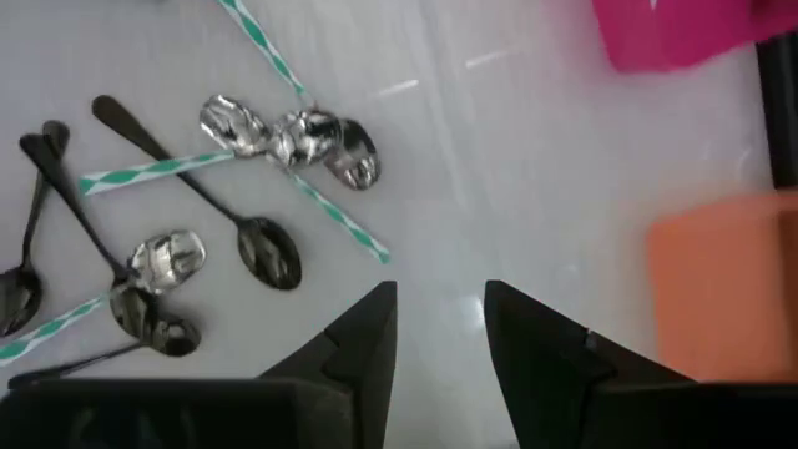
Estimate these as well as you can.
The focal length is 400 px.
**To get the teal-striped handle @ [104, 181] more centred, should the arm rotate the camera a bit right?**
no

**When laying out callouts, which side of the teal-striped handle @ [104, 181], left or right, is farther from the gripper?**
left

